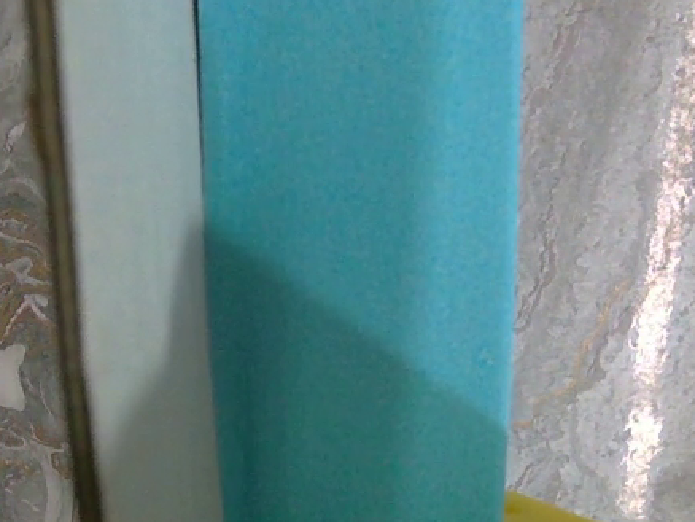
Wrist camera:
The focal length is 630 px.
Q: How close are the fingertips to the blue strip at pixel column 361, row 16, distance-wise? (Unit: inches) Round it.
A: 3 in.
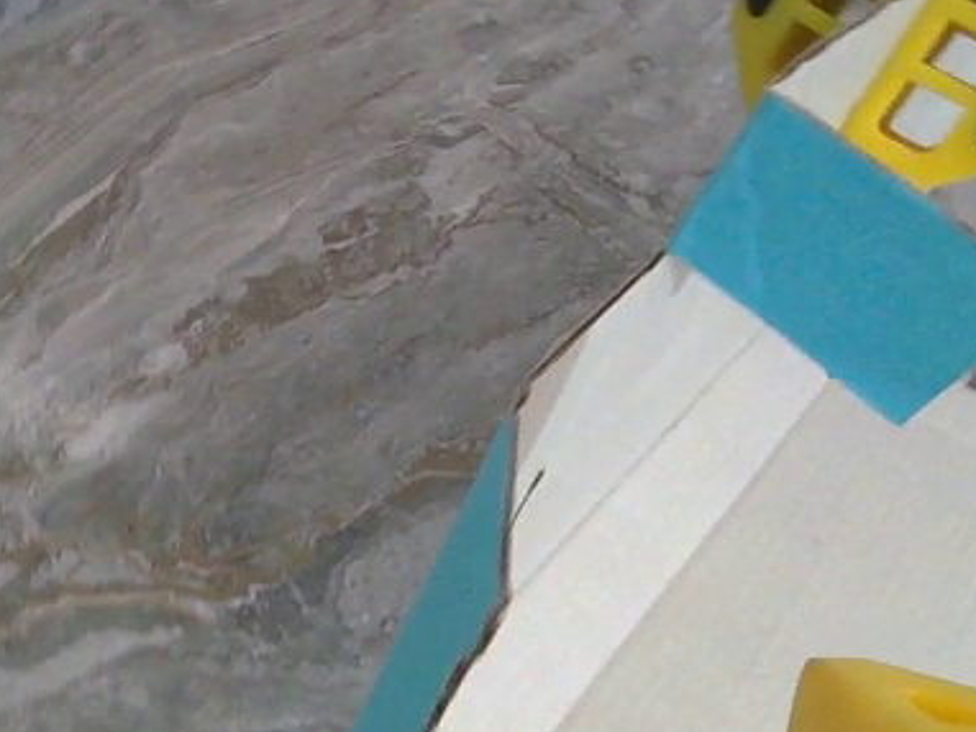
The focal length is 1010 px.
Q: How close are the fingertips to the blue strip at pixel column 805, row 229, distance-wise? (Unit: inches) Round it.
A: 3 in.
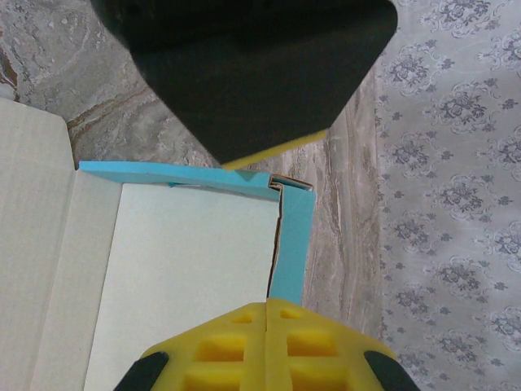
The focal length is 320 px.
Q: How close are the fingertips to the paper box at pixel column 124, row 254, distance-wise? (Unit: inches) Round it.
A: 5 in.
